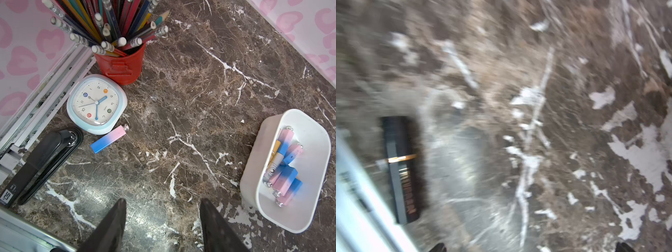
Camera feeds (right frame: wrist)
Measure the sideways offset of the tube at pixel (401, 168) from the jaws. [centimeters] left: 10.5 cm
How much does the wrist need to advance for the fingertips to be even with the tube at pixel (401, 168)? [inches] 2.1 in
